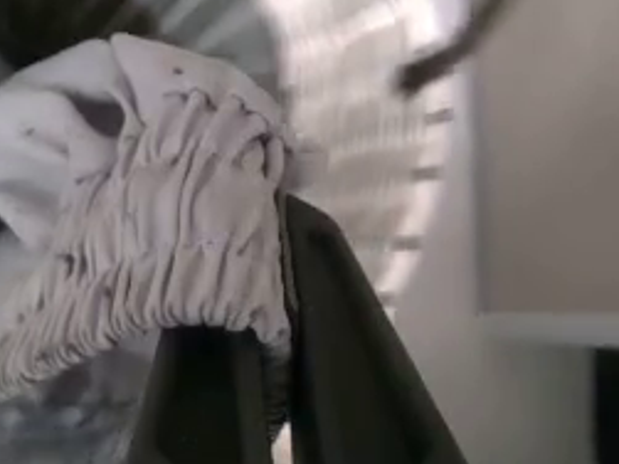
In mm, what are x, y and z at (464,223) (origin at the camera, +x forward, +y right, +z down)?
(1048, 192, -11)

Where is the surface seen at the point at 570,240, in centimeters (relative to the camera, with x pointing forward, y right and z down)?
(95.2, 29.1, 1.0)

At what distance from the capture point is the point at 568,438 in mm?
1132

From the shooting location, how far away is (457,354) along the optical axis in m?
1.03

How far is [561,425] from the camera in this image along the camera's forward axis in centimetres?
113.0

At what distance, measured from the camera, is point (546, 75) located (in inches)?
38.16

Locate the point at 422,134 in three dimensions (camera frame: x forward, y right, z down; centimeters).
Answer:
(40.6, 5.4, -4.8)

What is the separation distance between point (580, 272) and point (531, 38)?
280mm

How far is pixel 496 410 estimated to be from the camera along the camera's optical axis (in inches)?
42.12

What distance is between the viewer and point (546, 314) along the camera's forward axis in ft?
3.20

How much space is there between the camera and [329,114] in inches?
18.19

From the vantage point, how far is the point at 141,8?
0.60m

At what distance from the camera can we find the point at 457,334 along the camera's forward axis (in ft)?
3.39
